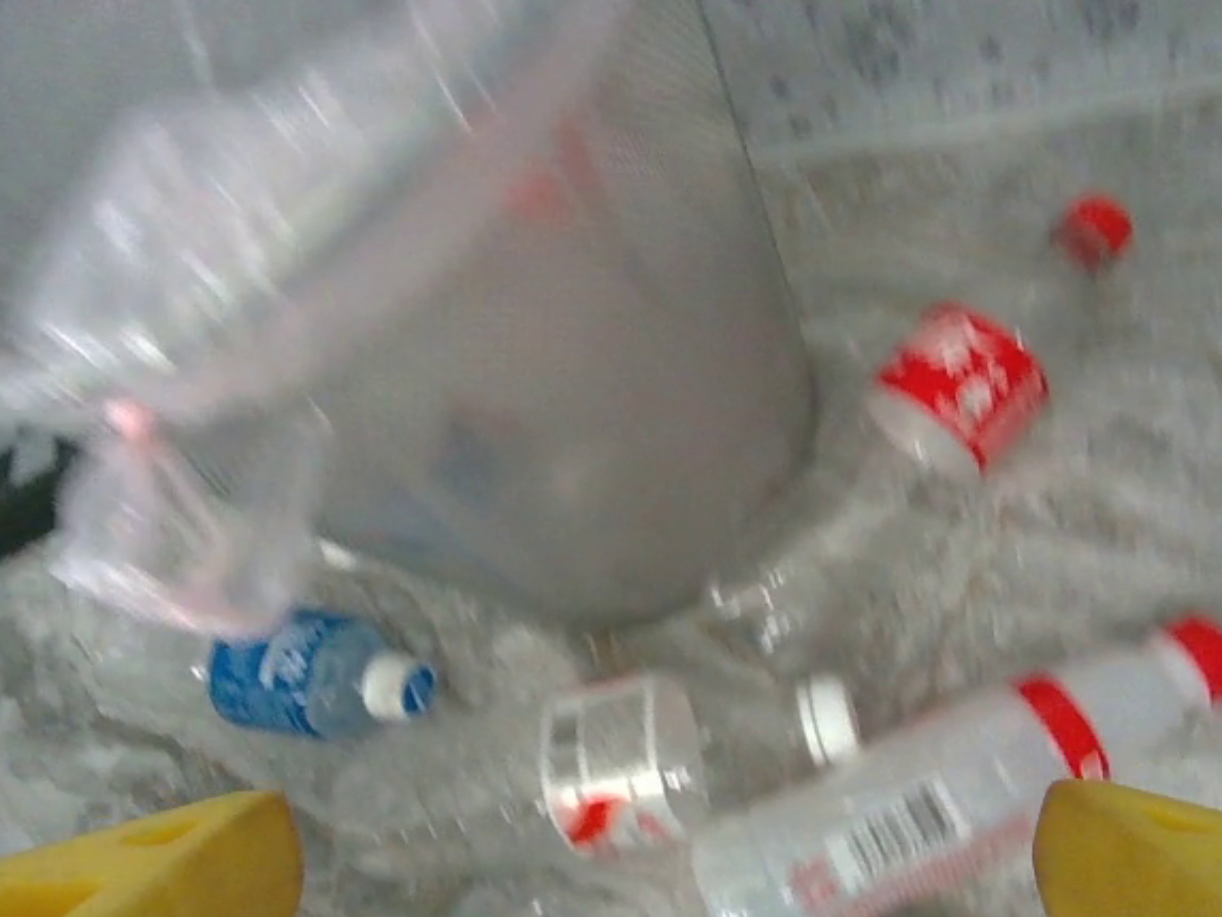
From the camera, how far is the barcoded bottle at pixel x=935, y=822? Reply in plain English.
The range from the camera to the barcoded bottle at pixel x=935, y=822 is 274 millimeters.
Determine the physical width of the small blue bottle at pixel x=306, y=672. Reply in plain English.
From the image, the width of the small blue bottle at pixel x=306, y=672 is estimated at 61 millimeters.
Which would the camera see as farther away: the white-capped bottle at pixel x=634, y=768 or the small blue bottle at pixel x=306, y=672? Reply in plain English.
Given the white-capped bottle at pixel x=634, y=768 and the small blue bottle at pixel x=306, y=672, the farther one from the lens is the small blue bottle.
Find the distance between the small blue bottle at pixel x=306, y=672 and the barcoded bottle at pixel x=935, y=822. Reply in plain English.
As the crow flies, the small blue bottle at pixel x=306, y=672 to the barcoded bottle at pixel x=935, y=822 is 290 millimeters.
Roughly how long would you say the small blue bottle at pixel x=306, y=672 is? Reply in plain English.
The object referred to as the small blue bottle at pixel x=306, y=672 is roughly 120 millimeters long.
